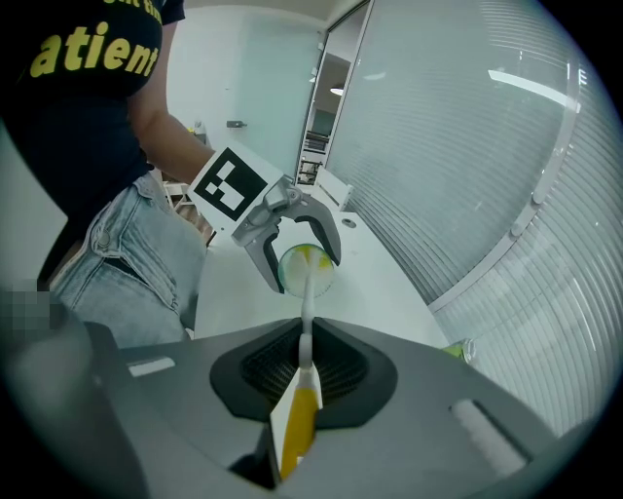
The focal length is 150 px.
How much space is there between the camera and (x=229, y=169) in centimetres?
11.2

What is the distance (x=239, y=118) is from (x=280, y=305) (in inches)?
82.61

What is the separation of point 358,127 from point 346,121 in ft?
0.545

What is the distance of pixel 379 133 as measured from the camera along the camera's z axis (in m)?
0.556

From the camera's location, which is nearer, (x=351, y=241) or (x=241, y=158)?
(x=241, y=158)

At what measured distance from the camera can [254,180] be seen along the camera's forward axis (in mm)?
126

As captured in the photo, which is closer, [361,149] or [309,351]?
[309,351]

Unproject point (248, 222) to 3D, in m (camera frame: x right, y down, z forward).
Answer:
(-0.071, -0.028, 0.165)

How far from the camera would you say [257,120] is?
139.7cm

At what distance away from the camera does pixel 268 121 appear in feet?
4.725

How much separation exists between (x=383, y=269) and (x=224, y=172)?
1.580 feet

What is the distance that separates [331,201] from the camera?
828 mm

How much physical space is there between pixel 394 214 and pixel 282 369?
0.642m

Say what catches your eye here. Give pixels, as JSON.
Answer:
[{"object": "bottle brush", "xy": [298, 414]}, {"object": "cup", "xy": [304, 269]}]

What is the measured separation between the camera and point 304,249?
19.5cm

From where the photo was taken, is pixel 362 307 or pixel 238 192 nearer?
pixel 238 192

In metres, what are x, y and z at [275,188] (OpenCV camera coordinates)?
(-0.033, -0.058, 0.139)

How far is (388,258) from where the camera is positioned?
0.488m
